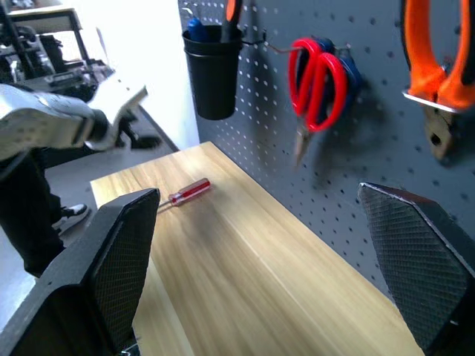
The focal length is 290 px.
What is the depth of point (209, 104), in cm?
43.5
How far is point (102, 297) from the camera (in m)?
0.06
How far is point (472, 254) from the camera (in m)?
0.06
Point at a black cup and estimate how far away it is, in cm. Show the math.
Position in the image: (213, 61)
Opposite edges: (210, 25), (227, 117)
Size in pixels = sqrt((227 - 210)^2 + (117 - 25)^2) = 94 px
True size: about 13.0 cm
Distance from the camera = focal length * true size / size in pixels = 290 * 13.0 / 94 = 40.1 cm
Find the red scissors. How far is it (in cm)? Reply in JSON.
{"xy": [307, 92], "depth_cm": 30.7}
